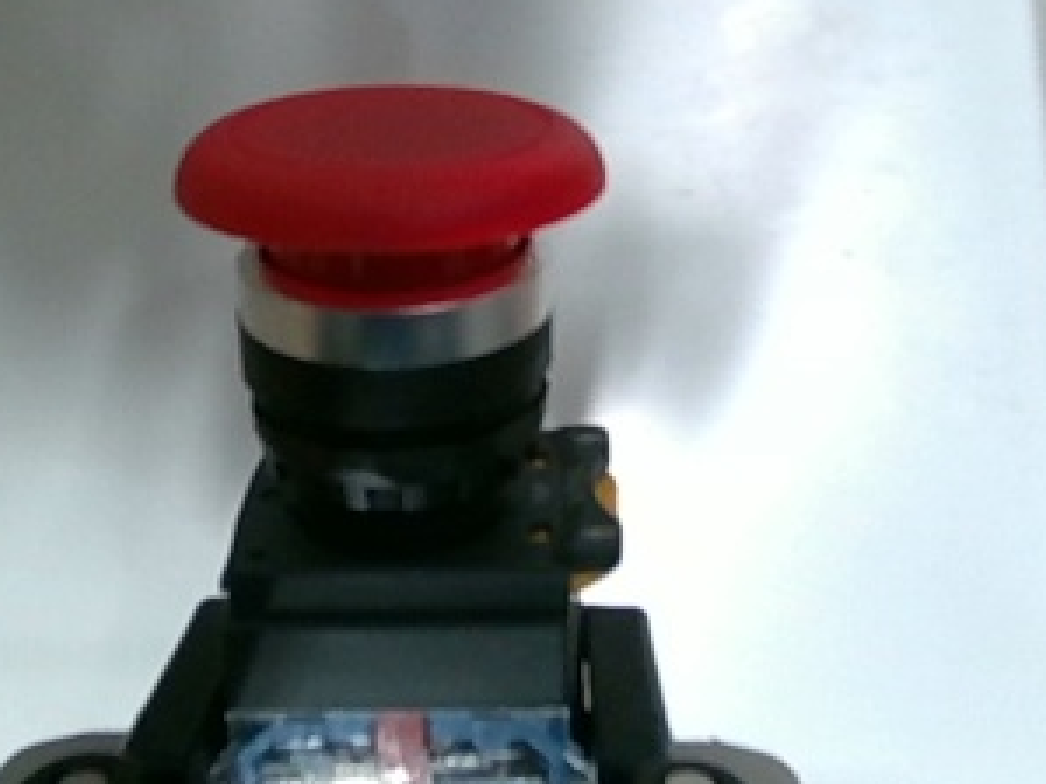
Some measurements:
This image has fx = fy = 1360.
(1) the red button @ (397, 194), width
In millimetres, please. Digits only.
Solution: 39
